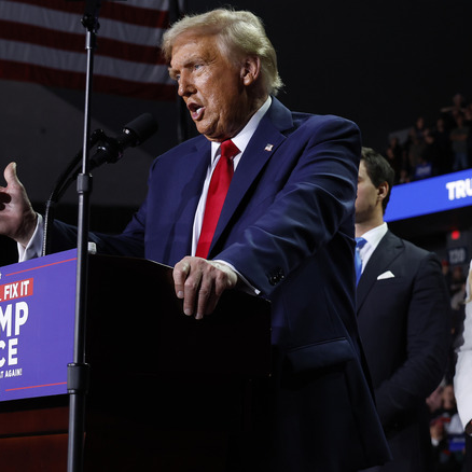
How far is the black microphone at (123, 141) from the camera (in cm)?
214.2
